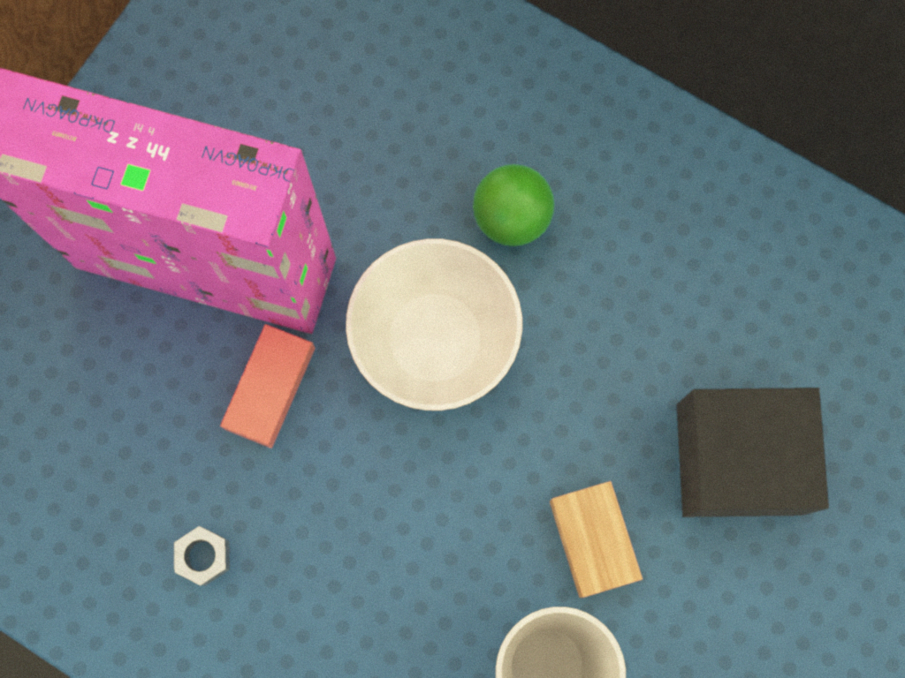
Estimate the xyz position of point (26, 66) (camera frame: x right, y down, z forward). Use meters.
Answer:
(-0.377, -0.241, 1.075)

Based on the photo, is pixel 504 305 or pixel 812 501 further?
pixel 504 305

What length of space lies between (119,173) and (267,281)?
0.110 meters

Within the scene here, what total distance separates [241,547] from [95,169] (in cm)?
28.0

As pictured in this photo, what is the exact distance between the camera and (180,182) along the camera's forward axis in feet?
2.071

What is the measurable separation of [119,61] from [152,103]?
0.041 meters

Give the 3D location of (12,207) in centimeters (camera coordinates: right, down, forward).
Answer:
(-25.4, -7.6, 70.3)

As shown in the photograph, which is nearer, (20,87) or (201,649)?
(20,87)

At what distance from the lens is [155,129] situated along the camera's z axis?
63.8 centimetres

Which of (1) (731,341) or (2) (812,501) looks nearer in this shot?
(2) (812,501)

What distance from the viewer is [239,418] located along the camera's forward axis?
79.2 centimetres

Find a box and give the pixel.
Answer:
(165,200)

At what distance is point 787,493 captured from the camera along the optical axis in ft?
2.432

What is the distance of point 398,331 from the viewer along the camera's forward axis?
81.9 cm

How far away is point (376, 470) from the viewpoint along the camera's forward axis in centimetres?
80.3

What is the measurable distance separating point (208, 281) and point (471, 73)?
253mm

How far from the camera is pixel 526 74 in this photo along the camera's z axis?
86.5 cm

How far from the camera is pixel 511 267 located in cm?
83.4
